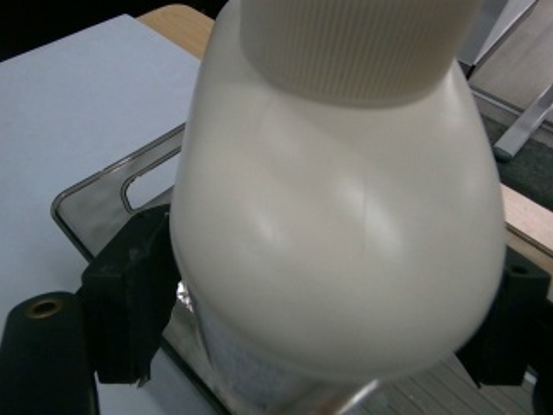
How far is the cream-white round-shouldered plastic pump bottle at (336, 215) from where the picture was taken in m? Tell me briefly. Close to 0.059 m.
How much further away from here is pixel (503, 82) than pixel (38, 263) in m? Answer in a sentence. My estimate is 1.248 m.
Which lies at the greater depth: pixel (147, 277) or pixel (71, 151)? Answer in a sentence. Pixel (71, 151) is more distant.
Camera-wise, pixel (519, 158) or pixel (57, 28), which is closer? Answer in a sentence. Pixel (57, 28) is nearer.
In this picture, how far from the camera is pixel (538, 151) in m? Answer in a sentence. It's about 1.265 m away.
